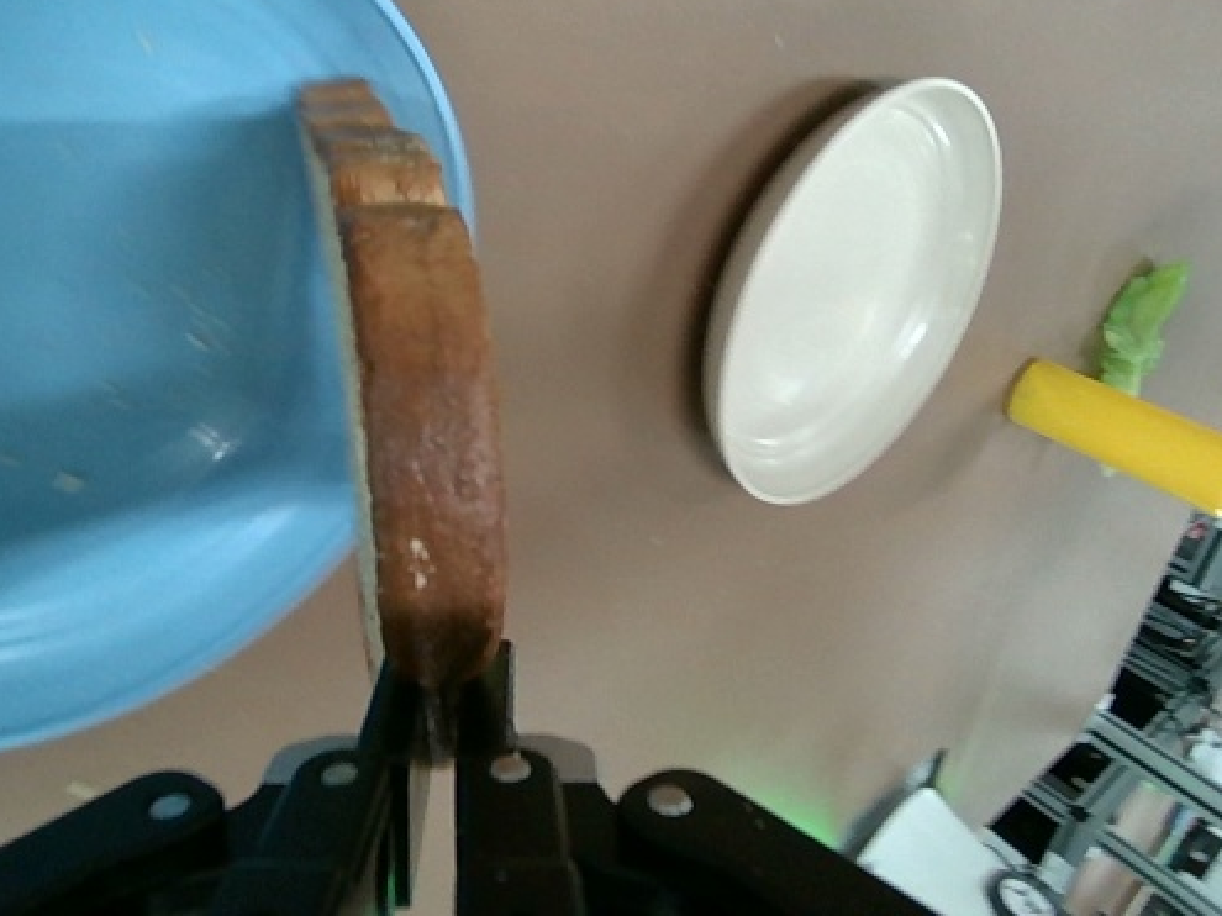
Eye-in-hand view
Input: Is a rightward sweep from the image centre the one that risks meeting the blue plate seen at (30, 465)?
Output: No.
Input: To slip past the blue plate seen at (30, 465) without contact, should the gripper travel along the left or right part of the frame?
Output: Right.
